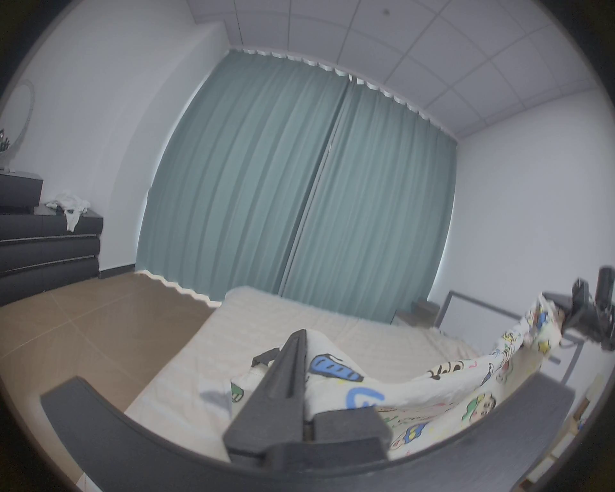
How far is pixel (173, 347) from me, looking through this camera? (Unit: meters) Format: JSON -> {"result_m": 0.77}
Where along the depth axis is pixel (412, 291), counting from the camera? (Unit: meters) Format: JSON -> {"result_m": 1.68}
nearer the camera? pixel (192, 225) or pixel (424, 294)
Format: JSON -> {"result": "pixel (192, 225)"}
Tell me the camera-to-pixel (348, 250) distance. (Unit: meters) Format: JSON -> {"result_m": 1.54}
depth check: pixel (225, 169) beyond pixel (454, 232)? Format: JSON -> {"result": false}
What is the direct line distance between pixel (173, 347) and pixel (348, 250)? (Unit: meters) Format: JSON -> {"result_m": 1.58}
